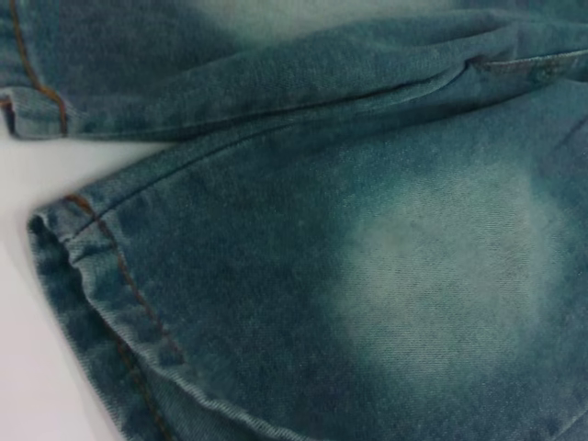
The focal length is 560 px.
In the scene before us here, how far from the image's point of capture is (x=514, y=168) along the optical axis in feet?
0.982

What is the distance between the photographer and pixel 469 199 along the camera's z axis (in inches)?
11.07

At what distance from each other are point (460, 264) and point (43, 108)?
0.191 metres

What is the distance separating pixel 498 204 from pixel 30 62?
0.223 meters

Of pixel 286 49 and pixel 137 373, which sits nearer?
pixel 137 373

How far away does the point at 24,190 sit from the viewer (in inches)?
7.20

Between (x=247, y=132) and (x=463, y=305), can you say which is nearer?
(x=247, y=132)

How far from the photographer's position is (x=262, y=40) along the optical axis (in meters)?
0.253

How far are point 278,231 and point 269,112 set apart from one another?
49 millimetres

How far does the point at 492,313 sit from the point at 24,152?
0.698 ft

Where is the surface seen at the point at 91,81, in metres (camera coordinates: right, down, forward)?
(-0.071, -0.052, 0.205)

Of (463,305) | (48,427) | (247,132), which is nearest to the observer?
(48,427)

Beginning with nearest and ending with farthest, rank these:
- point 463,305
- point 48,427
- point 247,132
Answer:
point 48,427
point 247,132
point 463,305

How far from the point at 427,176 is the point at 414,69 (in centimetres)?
5.0

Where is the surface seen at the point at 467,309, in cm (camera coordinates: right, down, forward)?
(8.4, 4.0, 26.2)

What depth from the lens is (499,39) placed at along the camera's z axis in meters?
0.296

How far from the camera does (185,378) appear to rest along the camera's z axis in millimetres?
188

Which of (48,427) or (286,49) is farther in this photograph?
(286,49)

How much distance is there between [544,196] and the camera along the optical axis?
0.308 m

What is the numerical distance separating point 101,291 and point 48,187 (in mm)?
39

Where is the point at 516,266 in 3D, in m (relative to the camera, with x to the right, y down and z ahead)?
(0.117, 0.022, 0.287)

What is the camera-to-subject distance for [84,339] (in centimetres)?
17.8

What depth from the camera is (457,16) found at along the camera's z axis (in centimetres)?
30.4
